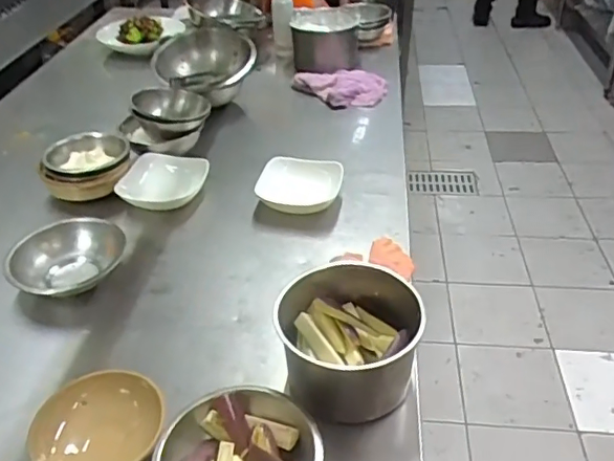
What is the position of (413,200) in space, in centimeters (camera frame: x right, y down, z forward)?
(44.7, -12.5, 245.5)

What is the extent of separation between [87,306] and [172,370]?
200mm

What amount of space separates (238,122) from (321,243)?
1.665ft

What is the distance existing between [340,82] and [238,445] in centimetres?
102.1

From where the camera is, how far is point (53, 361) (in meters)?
0.814

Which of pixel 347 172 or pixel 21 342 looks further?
pixel 347 172

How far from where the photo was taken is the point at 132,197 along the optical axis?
3.490 feet

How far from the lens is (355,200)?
1093 mm

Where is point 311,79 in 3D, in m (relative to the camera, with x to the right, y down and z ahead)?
(0.012, -0.386, 1.490)

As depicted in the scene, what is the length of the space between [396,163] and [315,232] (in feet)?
0.895

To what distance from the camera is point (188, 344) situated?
0.814 m

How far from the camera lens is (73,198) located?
106.9cm

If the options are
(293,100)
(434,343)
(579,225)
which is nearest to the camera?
(293,100)

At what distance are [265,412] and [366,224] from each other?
1.465ft

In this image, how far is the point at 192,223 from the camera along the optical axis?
1036 mm

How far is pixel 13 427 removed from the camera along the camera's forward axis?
0.705 metres

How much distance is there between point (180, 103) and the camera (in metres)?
1.231

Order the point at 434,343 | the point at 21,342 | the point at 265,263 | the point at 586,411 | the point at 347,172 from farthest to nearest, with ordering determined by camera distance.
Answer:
the point at 434,343 > the point at 586,411 > the point at 347,172 > the point at 265,263 > the point at 21,342

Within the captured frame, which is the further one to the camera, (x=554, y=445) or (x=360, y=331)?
(x=554, y=445)

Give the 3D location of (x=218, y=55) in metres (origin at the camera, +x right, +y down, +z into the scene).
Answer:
(-0.225, -0.447, 1.489)

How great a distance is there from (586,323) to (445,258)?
0.510m

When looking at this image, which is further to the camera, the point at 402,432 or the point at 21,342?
the point at 21,342

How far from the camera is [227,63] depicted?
4.828ft
